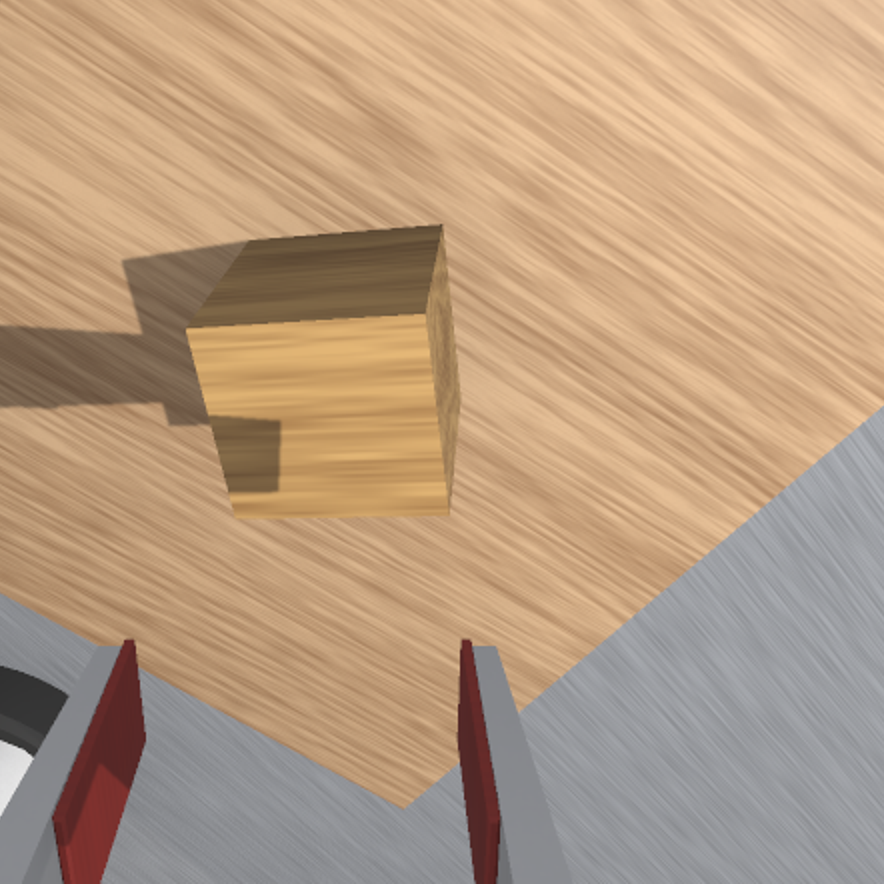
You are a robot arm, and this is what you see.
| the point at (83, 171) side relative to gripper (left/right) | left |
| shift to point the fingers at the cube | right 0.1 in and up 0.8 in |
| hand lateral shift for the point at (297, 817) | left 0.7 in |
